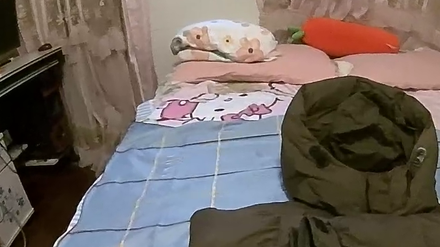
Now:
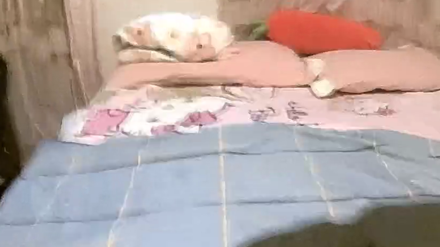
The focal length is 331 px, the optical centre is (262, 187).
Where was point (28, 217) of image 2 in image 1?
[136, 178]
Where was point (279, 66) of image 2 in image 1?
[314, 67]
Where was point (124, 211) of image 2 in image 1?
[218, 173]
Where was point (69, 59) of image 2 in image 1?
[126, 56]
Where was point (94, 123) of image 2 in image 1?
[169, 111]
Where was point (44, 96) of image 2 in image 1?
[102, 87]
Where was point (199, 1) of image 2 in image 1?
[243, 8]
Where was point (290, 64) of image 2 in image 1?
[324, 66]
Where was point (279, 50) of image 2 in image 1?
[313, 53]
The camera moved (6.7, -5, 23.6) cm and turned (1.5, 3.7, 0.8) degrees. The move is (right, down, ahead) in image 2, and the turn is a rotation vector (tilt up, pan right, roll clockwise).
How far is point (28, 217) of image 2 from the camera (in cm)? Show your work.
In image 1: (136, 178)
Lens distortion: too large to triangulate
Depth by eye ≈ 46.6 cm
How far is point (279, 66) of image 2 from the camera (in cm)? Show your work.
In image 1: (314, 67)
Lens distortion: too large to triangulate
Depth by eye ≈ 105.0 cm
